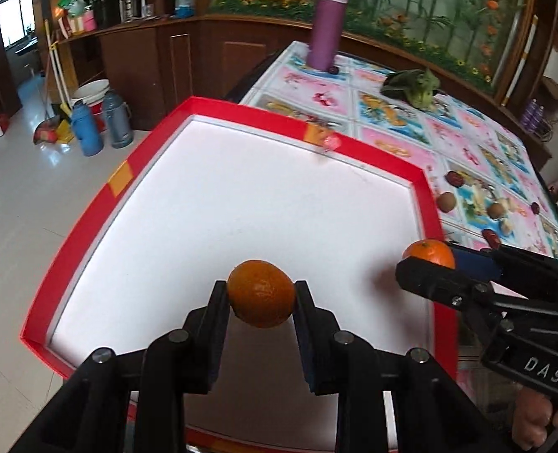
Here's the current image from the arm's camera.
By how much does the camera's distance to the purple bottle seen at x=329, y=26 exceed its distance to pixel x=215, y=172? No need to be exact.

17 cm.

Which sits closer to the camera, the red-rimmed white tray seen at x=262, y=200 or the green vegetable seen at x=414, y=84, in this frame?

The red-rimmed white tray.

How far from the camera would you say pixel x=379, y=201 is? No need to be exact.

23 cm.

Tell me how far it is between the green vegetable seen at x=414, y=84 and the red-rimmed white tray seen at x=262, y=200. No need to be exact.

41 cm.

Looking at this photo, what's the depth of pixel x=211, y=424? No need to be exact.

10 cm.

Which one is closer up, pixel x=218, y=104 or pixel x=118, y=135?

Pixel x=218, y=104.

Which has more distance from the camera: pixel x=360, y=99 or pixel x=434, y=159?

Pixel x=360, y=99.

